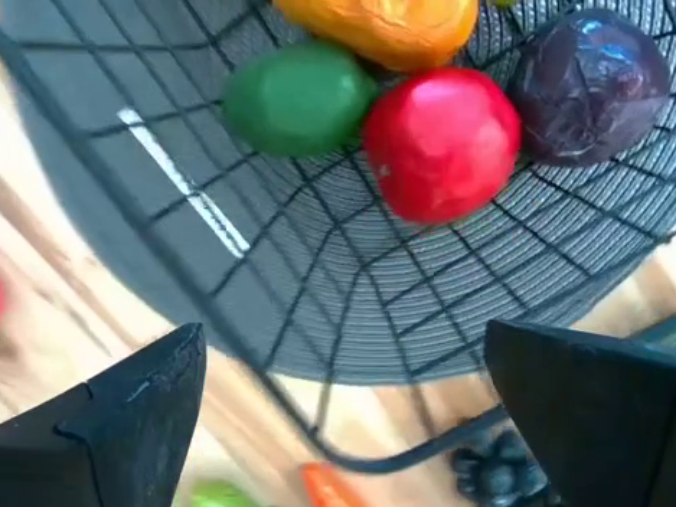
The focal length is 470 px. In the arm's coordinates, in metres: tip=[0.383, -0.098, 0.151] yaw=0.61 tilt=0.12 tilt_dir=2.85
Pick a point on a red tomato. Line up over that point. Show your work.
Red tomato: pixel (447, 137)
Where the gripper would land: (344, 220)
Gap right in the picture ≈ 0.039 m
Gap up in the picture ≈ 0.045 m
Picture right, in the arm's axes = (cos(yaw), sin(yaw)) = (cos(0.61), sin(0.61)) = (0.820, 0.573)
Picture up, in the arm's axes = (-sin(yaw), cos(yaw)) = (-0.573, 0.820)
Move = gap right × picture right + gap up × picture up = 0.039 × (0.820, 0.573) + 0.045 × (-0.573, 0.820) = (0.006, 0.059) m
Target = tip + move = (0.383, -0.098) + (0.006, 0.059) = (0.389, -0.039) m
Distance to move = √(0.006² + 0.059²) = 0.059 m
Lined up before moving (within 0.02 m)? 0.059 ≥ 0.02, so no
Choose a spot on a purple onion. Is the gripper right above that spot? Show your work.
Purple onion: pixel (591, 87)
Where the gripper would land: (344, 220)
Gap right in the picture ≈ 0.097 m
Gap up in the picture ≈ 0.065 m
Picture right, in the arm's axes = (cos(yaw), sin(yaw)) = (cos(0.61), sin(0.61)) = (0.820, 0.573)
Picture up, in the arm's axes = (-sin(yaw), cos(yaw)) = (-0.573, 0.820)
Move = gap right × picture right + gap up × picture up = 0.097 × (0.820, 0.573) + 0.065 × (-0.573, 0.820) = (0.042, 0.109) m
Target = tip + move = (0.383, -0.098) + (0.042, 0.109) = (0.425, 0.011) m
Distance to move = √(0.042² + 0.109²) = 0.117 m
Lined up (within 0.02 m)? 0.117 ≥ 0.02, so no
